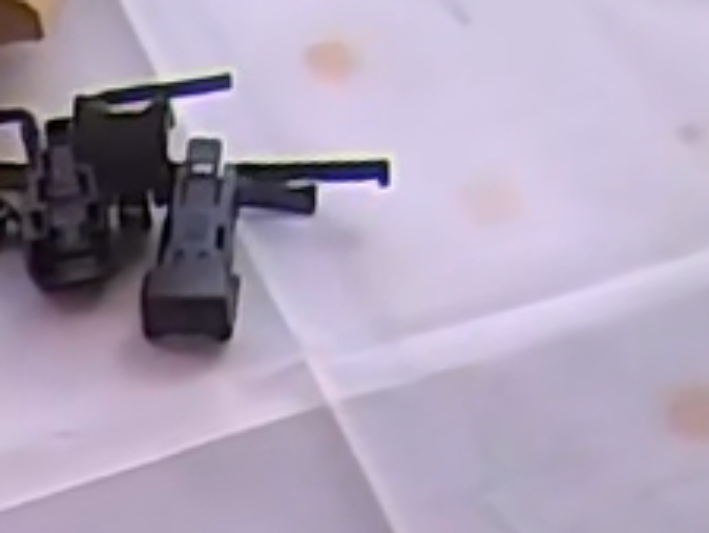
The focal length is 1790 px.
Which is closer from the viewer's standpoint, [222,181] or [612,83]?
[222,181]

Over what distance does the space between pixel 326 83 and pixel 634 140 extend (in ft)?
0.262

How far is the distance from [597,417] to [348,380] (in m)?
0.056

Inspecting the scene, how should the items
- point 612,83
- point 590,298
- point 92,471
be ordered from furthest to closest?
point 612,83
point 590,298
point 92,471

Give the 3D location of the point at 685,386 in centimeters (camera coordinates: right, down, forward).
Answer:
(7.4, 2.7, 41.0)

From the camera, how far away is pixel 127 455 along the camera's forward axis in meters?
0.385

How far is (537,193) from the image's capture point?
44.6 centimetres

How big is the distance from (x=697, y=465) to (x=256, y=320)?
0.103 metres

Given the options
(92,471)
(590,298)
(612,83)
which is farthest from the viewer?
(612,83)

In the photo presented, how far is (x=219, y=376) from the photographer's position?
0.401m

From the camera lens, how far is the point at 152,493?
37.9cm

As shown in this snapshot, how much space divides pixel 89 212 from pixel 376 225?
7.0cm

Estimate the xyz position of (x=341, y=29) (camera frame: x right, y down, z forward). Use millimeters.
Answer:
(-3, -63, 479)

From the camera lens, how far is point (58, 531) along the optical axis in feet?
1.211

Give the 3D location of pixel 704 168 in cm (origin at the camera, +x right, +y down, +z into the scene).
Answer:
(8.7, -2.4, 45.7)

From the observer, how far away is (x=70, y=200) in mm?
416

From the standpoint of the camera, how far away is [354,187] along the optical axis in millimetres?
436

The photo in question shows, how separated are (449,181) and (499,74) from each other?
1.68 inches

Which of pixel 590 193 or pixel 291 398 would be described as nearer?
pixel 291 398

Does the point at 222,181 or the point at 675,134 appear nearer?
the point at 222,181

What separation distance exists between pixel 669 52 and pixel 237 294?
5.66 inches

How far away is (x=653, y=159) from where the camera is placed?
18.03 inches

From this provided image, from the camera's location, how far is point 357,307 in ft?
1.368
